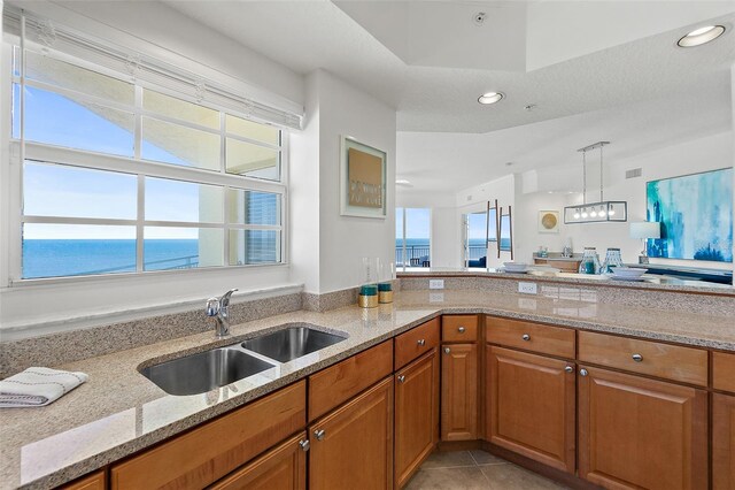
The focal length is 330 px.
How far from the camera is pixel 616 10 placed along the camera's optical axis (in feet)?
5.47

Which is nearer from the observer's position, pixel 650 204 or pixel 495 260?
pixel 650 204

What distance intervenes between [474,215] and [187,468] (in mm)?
8697

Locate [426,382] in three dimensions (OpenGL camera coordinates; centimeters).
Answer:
(35, -81, -196)

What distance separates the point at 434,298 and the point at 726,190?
3821mm

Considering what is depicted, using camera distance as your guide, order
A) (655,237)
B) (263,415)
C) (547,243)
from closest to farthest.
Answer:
(263,415) < (655,237) < (547,243)

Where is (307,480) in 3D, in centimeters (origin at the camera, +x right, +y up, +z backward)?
(-22, -85, -120)

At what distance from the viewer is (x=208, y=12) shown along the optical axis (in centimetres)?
152

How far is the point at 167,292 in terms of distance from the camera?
1548 millimetres

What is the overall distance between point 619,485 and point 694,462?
0.35 meters

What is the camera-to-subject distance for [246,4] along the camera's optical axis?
1.47 meters

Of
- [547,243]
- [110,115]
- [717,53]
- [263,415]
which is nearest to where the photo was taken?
[263,415]

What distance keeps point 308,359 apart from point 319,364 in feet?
0.18

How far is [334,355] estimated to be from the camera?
130 centimetres

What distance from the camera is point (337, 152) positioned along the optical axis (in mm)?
2102

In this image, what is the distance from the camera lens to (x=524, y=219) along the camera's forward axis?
6.52 m

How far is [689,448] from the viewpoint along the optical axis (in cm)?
152

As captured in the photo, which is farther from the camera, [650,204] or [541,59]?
[650,204]

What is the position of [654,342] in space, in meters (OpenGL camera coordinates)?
(1.38, -0.47, -1.59)

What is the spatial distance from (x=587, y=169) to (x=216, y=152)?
615 cm

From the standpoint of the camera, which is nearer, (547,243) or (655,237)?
(655,237)

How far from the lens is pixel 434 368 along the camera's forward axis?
203cm

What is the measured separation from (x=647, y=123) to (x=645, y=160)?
185 centimetres
